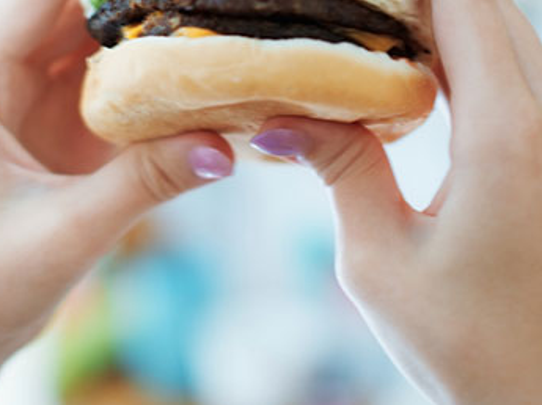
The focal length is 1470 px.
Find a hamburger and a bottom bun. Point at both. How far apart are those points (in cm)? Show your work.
Hamburger: at (250, 29), depth: about 44.2 cm
Bottom bun: at (247, 87), depth: about 41.8 cm
Gap in the image plane: about 1.7 cm
Depth gap = 44.2 - 41.8 = 2.4 cm
Distance = sqrt(gap in the image plane^2 + depth gap^2) = sqrt(1.7^2 + 2.4^2) = 2.9 cm
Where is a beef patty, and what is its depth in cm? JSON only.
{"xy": [242, 11], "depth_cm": 44.3}
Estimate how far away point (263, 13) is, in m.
0.442
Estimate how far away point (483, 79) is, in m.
0.407
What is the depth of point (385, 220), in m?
0.422
